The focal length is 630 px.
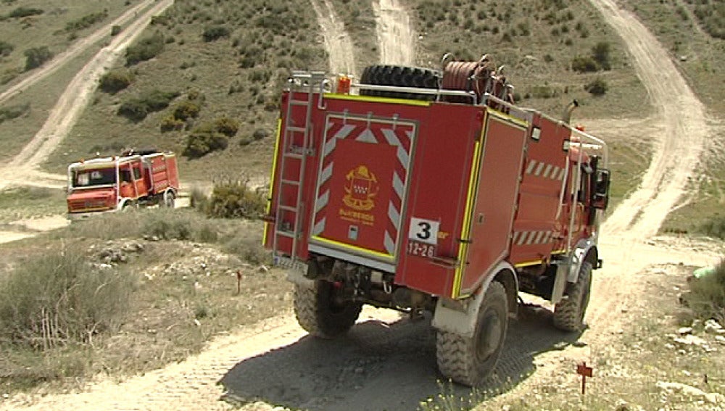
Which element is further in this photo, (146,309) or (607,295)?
(607,295)

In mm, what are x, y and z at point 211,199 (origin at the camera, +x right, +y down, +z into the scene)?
(-4452, -171, 18547)

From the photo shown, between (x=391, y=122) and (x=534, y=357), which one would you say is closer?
(x=391, y=122)

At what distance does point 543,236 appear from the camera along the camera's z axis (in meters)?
7.97

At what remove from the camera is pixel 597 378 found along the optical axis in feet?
22.5

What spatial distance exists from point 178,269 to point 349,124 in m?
5.80

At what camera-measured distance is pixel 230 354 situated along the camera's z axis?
24.7ft

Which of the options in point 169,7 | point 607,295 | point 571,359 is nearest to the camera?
point 571,359

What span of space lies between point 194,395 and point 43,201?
24.5 metres

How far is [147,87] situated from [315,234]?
4064 cm

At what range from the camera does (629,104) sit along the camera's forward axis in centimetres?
3519

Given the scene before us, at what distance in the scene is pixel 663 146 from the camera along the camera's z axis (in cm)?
3036

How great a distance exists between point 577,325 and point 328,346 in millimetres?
3736

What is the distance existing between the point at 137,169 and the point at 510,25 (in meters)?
35.6

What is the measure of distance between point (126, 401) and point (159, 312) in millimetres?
2625

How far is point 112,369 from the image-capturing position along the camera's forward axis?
6863 millimetres

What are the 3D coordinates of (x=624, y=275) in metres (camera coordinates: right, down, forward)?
(5.65, 1.52, 13.59)

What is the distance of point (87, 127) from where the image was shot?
40.1 meters

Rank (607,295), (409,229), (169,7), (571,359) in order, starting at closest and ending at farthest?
(409,229)
(571,359)
(607,295)
(169,7)

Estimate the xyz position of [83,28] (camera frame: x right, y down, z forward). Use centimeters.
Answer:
(-2675, -1698, 6044)

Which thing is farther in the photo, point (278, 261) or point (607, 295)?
point (607, 295)

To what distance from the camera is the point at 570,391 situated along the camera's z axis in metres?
6.42

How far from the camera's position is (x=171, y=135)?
3738 centimetres
